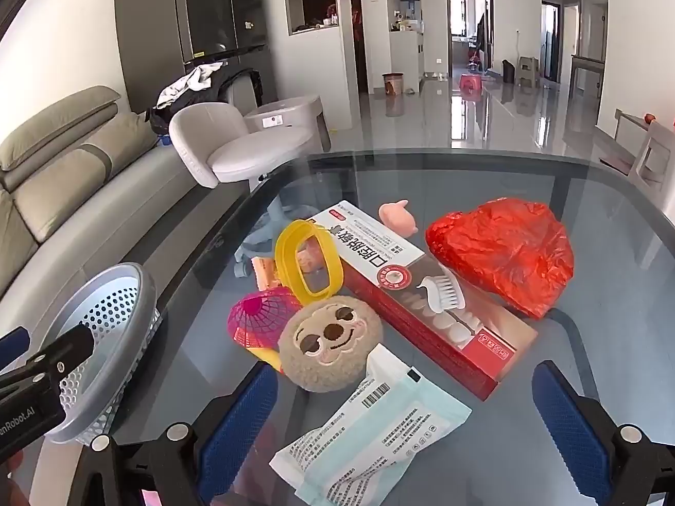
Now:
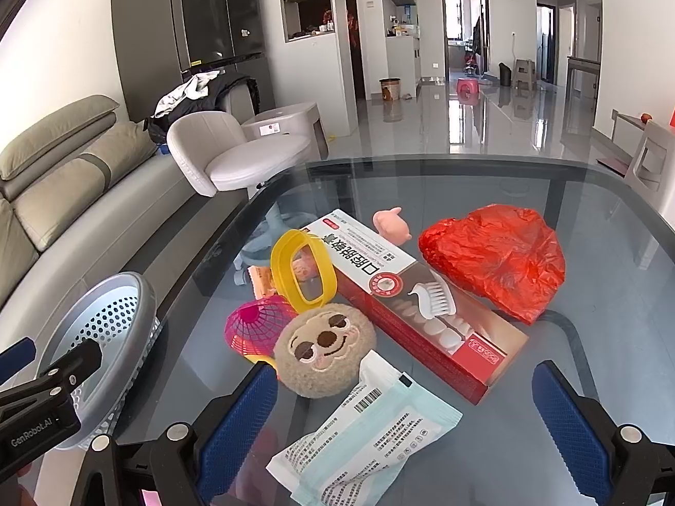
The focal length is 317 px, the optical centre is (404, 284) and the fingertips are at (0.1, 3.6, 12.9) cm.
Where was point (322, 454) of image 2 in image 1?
[328, 450]
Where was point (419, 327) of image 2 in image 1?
[428, 320]
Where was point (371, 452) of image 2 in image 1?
[379, 448]
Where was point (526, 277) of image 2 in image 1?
[536, 272]
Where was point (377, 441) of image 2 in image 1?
[385, 437]
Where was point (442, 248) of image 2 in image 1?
[450, 241]
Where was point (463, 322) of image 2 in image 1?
[473, 316]
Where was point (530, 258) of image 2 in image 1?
[540, 252]
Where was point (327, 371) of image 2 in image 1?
[333, 365]
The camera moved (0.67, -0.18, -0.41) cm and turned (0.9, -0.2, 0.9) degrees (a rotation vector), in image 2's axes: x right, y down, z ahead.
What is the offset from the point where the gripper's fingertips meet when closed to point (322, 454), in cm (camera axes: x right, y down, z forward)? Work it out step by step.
Same point in image 1: (328, 450)
Lens distortion: too large to triangulate
Depth ≈ 15.8 cm
Right of the camera ≈ -4.7 cm
Down from the camera ≈ 9.7 cm
From the fingertips = (right, down, depth) − fingertips = (-4.7, 9.7, 15.8) − (0.1, 3.6, 12.9) = (-4.8, 6.1, 2.9) cm
Between the fingers? no
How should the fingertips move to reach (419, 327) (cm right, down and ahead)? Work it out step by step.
Same point in image 1: (428, 320)
Lens distortion: small
Corrected for the turn = (428, 320) rotated by (-0.9, 0.2, -0.9) degrees = (430, 325)
Parallax in x = 430 − 419 = 11 px
Pixels from centre = 430 − 404 = 26 px
Depth = (focal length × move right − pixels from centre × move ahead) / parallax = (317 × 0.67 − 26 × (-0.41)) / 11 = (212.39 − (-10.66)) / 11 = 223.05 / 11 = 20.3 cm
Right of the camera = (x − centre x) × depth / focal length = (419 − 404) × 20.3 / 317 = 1.0 cm
Down from the camera = (y − centre y) × depth / focal length = (327 − 284) × 20.3 / 317 = 2.8 cm
From the fingertips = (right, down, depth) − fingertips = (1.0, 2.8, 20.3) − (0.1, 3.6, 12.9) = (0.9, -0.8, 7.4) cm
Between the fingers? no
